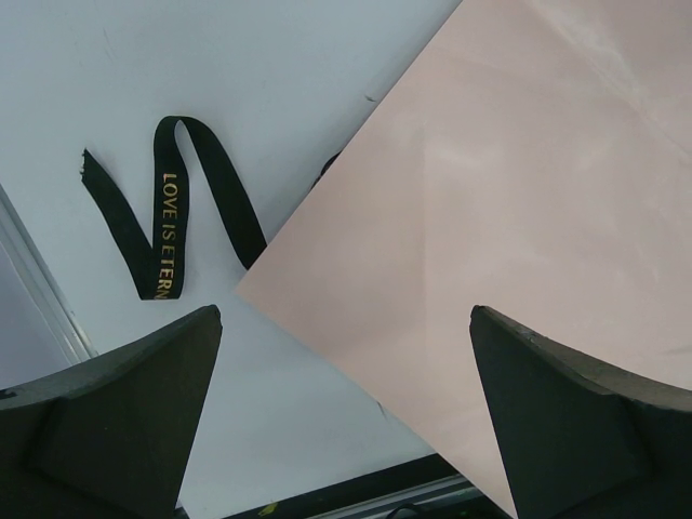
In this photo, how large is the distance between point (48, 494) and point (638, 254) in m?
0.333

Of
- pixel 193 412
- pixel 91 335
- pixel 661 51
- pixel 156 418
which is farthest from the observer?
pixel 91 335

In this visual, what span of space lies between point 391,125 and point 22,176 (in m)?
0.286

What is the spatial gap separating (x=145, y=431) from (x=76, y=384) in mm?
23

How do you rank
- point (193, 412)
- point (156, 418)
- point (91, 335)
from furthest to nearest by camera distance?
point (91, 335) → point (193, 412) → point (156, 418)

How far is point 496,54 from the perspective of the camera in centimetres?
27.0

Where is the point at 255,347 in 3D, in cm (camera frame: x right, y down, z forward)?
(-7.5, 6.4, 33.4)

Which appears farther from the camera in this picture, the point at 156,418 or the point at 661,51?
the point at 661,51

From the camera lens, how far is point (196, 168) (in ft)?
1.019

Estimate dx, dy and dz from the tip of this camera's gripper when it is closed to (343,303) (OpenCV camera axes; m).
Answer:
(-0.004, 0.010, 0.163)

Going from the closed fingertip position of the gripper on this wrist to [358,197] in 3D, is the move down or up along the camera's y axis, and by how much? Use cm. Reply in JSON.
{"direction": "up", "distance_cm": 6.5}

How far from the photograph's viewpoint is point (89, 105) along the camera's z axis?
1.009 feet

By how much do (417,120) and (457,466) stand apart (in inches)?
10.26

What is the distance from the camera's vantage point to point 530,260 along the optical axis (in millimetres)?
296

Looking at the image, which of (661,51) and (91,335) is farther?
(91,335)

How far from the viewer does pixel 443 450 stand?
32.8 centimetres

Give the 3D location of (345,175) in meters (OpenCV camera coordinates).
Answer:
(-0.003, -0.063, 0.295)

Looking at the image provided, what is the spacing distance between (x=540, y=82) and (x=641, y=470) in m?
0.269

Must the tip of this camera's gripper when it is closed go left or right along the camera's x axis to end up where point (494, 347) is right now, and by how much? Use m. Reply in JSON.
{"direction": "right", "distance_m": 0.044}

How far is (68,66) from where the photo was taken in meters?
0.303

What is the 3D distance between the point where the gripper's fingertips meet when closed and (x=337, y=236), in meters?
0.159

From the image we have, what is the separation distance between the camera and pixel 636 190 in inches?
11.00

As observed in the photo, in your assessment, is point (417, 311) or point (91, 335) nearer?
point (417, 311)

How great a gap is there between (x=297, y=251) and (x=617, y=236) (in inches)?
8.72

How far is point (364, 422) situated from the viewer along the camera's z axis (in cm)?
33.8

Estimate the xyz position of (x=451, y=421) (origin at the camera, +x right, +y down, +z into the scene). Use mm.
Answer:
(77, 118, 323)

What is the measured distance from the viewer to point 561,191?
0.285m
